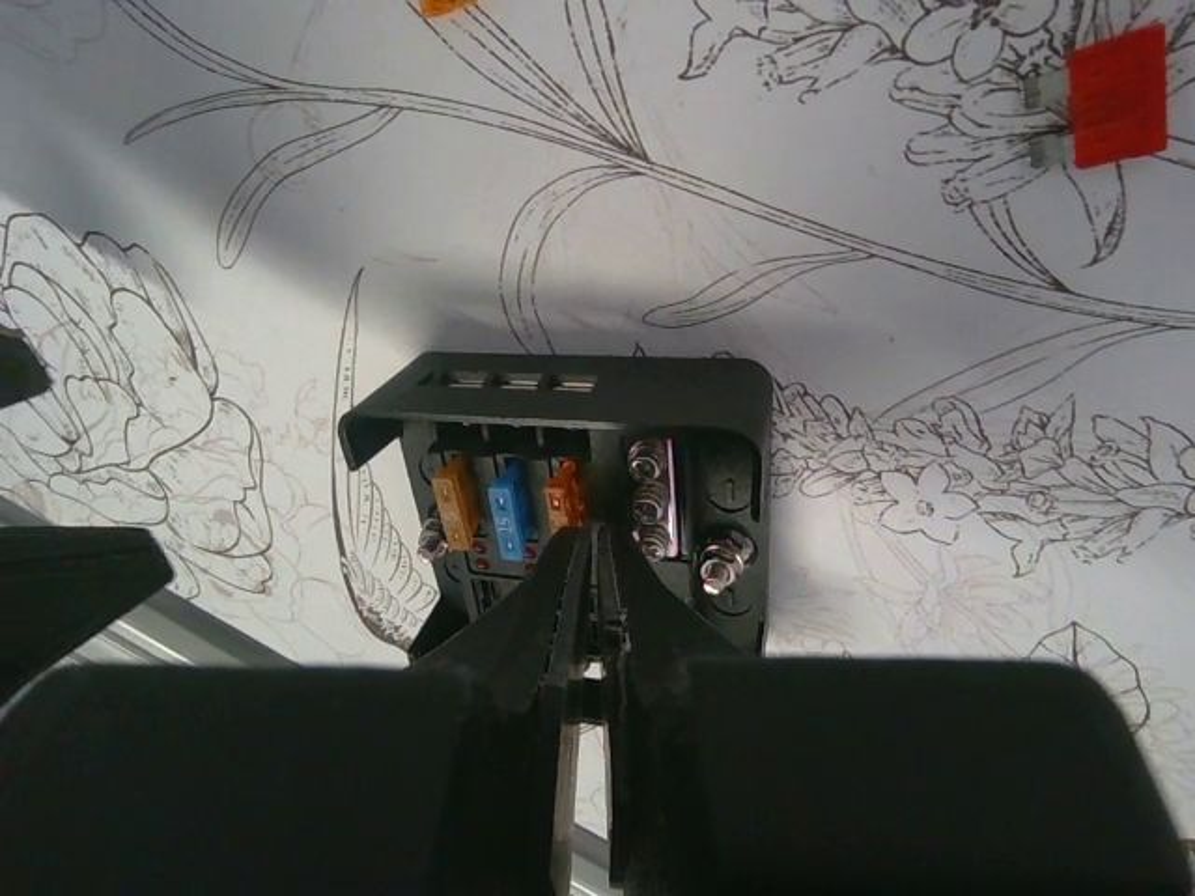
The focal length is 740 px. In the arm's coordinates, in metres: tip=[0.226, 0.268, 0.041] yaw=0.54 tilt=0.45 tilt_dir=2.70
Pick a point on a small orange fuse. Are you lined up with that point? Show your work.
Small orange fuse: pixel (562, 493)
Going straight down, the gripper lands at: (590, 512)
Error right in the picture ≈ -0.003 m
Error up in the picture ≈ 0.008 m
Picture right, in the arm's axes = (cos(yaw), sin(yaw)) = (cos(0.54), sin(0.54)) = (0.858, 0.514)
Picture up, in the arm's axes = (-sin(yaw), cos(yaw)) = (-0.514, 0.858)
Move = error right × picture right + error up × picture up = -0.003 × (0.858, 0.514) + 0.008 × (-0.514, 0.858) = (-0.007, 0.005) m
Goal = tip + move = (0.226, 0.268) + (-0.007, 0.005) = (0.219, 0.273) m
Distance to move = √((-0.007)² + 0.005²) = 0.009 m
Lined up (within 0.02 m)? 0.009 < 0.02, so yes
